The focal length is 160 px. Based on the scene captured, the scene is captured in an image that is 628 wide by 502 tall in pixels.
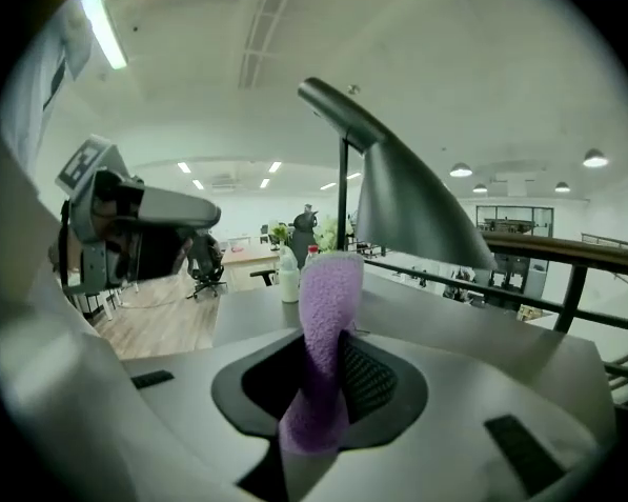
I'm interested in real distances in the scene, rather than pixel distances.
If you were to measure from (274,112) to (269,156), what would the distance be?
2.598ft

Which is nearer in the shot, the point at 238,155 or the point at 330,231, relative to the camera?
the point at 330,231

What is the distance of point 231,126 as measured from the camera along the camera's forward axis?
6.288 ft

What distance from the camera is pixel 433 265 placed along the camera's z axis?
6.49m

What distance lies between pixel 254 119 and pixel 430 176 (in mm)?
2975

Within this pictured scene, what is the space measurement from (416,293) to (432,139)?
4300 millimetres

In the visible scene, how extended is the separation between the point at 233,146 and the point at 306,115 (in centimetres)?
139.3

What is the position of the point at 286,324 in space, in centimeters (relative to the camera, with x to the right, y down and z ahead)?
(-8.7, 23.0, 46.9)

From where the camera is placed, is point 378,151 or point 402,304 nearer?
point 378,151

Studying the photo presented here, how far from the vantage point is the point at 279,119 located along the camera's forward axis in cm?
216.3

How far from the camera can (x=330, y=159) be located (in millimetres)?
2768

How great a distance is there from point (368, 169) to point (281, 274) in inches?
20.51

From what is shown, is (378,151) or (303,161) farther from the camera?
(303,161)

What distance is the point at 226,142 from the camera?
1.95 meters

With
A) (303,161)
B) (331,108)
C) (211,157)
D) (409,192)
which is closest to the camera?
(409,192)

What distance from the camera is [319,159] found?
268.0 centimetres

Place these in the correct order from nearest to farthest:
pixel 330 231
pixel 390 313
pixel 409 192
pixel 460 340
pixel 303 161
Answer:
pixel 409 192
pixel 460 340
pixel 390 313
pixel 330 231
pixel 303 161

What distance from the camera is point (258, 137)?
2133 millimetres

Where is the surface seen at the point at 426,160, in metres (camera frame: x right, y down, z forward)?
(3.230, -2.636, 3.586)

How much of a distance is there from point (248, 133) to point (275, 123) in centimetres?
46.8

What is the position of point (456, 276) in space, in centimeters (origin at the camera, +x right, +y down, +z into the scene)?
(653.6, 119.1, 572.1)

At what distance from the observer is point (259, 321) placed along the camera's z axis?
19.34 inches

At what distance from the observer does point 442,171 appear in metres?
3.85
